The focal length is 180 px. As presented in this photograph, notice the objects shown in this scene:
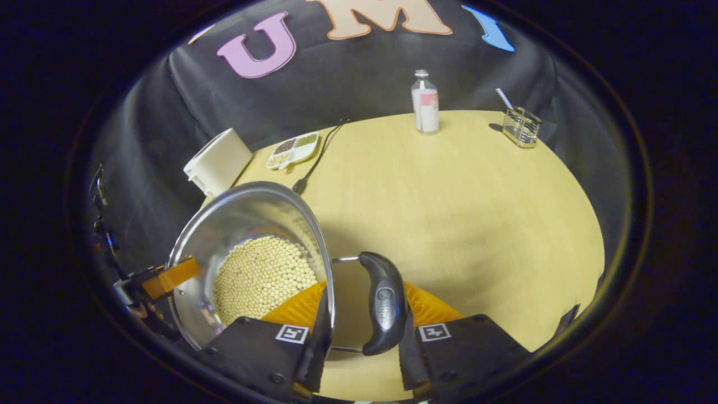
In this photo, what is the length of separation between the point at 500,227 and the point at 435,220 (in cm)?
11.5

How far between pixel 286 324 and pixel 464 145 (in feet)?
1.560

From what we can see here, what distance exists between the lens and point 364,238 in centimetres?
26.9

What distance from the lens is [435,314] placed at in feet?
0.261

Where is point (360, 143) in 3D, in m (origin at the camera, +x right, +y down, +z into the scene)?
(0.001, -0.186, 0.443)

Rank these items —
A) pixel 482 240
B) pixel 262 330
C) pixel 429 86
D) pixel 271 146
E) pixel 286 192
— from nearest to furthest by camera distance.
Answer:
pixel 262 330, pixel 286 192, pixel 482 240, pixel 429 86, pixel 271 146

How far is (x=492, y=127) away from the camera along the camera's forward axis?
0.393 meters

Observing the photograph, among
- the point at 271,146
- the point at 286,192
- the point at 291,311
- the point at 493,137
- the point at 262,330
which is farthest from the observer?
the point at 271,146

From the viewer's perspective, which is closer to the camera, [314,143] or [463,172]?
[463,172]

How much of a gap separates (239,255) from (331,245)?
144 mm

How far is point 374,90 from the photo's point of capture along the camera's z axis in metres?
0.450

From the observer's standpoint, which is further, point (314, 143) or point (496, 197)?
point (314, 143)

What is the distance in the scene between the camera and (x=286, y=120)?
52.9 cm

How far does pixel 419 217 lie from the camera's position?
0.883 feet

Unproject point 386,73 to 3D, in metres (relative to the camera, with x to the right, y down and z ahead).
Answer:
(0.079, -0.455, 0.393)

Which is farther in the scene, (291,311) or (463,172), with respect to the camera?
(463,172)

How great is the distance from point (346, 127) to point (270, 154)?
274 mm

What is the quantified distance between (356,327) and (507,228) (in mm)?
277

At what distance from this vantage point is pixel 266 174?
1.490ft

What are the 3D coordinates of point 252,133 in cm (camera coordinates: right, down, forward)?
(-41.6, -32.0, 55.1)

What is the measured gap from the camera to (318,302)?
9.9cm

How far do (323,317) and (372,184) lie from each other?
11.22 inches

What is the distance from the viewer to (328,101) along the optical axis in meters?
0.485
